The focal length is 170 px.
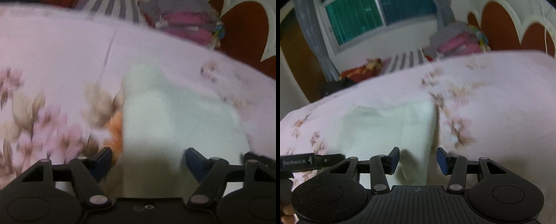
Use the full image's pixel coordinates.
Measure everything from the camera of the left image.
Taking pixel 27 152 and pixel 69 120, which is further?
pixel 69 120

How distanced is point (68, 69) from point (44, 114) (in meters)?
0.08

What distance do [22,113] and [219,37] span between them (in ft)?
4.52

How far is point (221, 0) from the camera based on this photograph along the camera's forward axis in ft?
3.97

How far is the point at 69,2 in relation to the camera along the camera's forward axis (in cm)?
77.8

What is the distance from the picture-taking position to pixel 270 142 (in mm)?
296

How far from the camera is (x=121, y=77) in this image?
0.817 feet

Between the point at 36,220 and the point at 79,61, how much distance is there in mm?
232

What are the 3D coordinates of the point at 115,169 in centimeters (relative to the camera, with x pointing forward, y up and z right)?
(16.5, -5.8, -2.3)

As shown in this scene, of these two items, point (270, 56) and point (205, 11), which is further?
point (205, 11)

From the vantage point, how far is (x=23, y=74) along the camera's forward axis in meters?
0.19

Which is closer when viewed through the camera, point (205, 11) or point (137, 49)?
point (137, 49)

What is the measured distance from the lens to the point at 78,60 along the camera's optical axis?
23.9cm

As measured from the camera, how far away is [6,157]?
127 millimetres

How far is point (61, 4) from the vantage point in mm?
748

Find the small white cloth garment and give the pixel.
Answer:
(177,119)

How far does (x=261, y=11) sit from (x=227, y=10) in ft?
1.28

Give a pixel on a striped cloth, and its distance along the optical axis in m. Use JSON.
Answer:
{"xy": [112, 3], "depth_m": 1.133}

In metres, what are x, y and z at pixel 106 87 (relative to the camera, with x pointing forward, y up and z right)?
(0.226, 0.032, -0.042)
